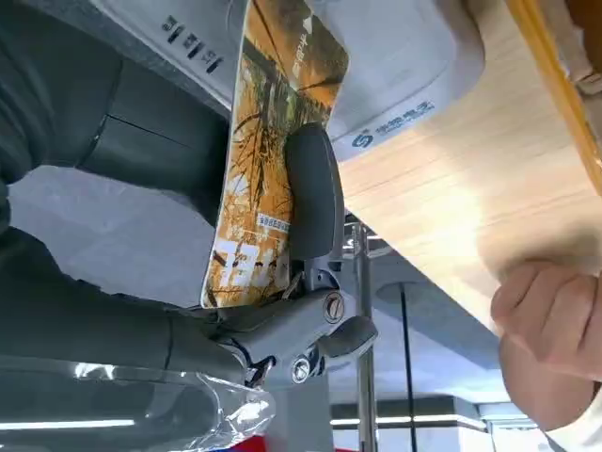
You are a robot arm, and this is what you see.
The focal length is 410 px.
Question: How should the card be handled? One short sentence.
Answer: Grip it gently and keep it flat so it doesn't bend.

Question: Now find how far the white card reader @ (401, 56) is from the point at (528, 292). In cm, please. Leave out the unit.
Answer: 25.3

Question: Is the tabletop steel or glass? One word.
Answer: Wood

Question: Checking: how far is the white card reader @ (401, 56) from my camera right now? In cm, please. Leave out the unit.
Answer: 15.2

Question: Which is the far one, the point at (412, 93) or the point at (528, 292)?
Answer: point at (528, 292)

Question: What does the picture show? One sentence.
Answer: A dark robot gripper holds a card with an orange tree scene beside a pale grey device on a table, with a fist at the right.

Question: the point at (413, 19) or the point at (520, 324) nearer to camera
Answer: point at (413, 19)

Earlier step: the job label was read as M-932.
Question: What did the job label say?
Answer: M-932

